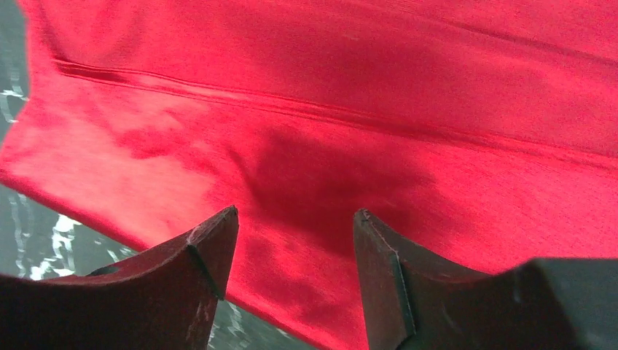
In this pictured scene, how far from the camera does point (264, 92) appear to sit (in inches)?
5.95

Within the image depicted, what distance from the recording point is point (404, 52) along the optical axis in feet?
0.420

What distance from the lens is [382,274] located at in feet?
0.307

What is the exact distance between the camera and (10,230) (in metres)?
0.248

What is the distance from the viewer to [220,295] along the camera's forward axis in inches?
4.75

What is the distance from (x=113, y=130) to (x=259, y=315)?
5.59 inches

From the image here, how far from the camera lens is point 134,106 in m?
0.178

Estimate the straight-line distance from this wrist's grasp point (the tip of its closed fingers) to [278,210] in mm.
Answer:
20

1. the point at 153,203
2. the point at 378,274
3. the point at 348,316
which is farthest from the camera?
the point at 153,203

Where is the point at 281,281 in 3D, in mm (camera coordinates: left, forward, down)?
(16, 179, 58)

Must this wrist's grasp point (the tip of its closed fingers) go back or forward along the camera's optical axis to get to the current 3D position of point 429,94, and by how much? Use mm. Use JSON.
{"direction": "back", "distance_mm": 20}

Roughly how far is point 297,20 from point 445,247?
0.122 metres

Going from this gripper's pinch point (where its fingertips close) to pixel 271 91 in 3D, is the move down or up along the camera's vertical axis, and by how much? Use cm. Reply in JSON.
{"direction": "up", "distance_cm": 5.9}

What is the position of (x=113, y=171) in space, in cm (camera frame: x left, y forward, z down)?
(12.4, 19.7, -0.4)

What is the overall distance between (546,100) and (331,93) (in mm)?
83

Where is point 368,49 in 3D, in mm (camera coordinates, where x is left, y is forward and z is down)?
(-25, 132, -54)

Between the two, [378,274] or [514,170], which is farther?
[514,170]

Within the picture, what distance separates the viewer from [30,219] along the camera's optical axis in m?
0.237

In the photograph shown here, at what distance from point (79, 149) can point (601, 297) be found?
0.245 metres

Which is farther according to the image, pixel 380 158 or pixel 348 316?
pixel 348 316

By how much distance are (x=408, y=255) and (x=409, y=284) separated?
0.018 m

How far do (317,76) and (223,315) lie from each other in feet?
0.519

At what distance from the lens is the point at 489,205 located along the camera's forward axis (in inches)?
5.34

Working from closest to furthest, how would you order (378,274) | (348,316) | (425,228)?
(378,274), (425,228), (348,316)

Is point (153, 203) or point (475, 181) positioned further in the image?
point (153, 203)

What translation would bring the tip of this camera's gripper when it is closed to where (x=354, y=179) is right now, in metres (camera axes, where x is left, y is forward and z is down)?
(-0.029, 0.001, -0.017)

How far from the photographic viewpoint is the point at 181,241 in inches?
3.92
